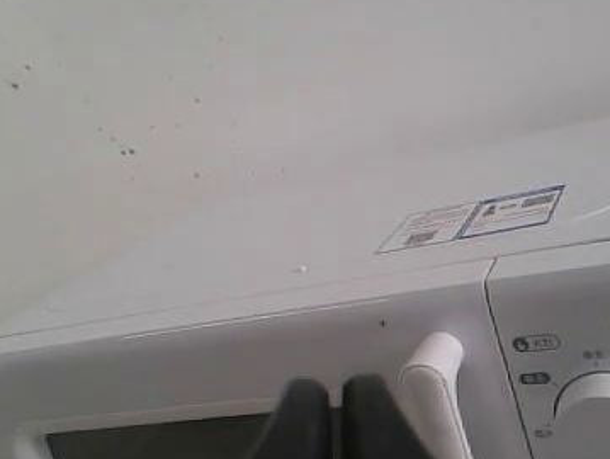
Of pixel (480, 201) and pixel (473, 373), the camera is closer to pixel (473, 373).
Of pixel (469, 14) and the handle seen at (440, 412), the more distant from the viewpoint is pixel (469, 14).
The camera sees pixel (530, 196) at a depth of 0.449 m.
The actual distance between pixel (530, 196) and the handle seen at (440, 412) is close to 0.159 m.
